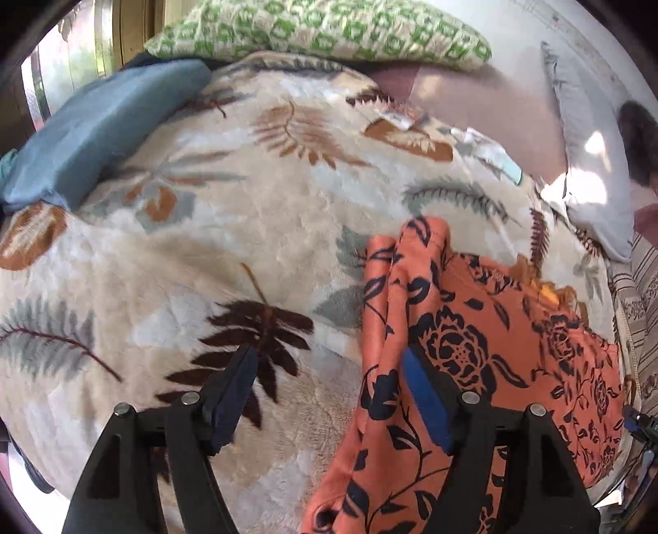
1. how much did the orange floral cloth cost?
can't tell from the photo
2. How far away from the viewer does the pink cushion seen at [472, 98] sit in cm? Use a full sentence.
Seen from the camera, the pink cushion seen at [472, 98] lies at a depth of 35.2 cm.
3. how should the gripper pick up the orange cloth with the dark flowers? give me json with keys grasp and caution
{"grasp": "pinch a raised fold of the cloth and lift slowly", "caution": "avoid catching the bedding underneath"}
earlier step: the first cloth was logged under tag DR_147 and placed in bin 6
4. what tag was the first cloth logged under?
DR_147
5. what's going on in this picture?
two dark grippers reach over a bed with a leaf-patterned cover, where a crumpled orange floral cloth lies on the right and pillows and a folded blue cloth sit around the edges.
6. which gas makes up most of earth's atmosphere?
nitrogen
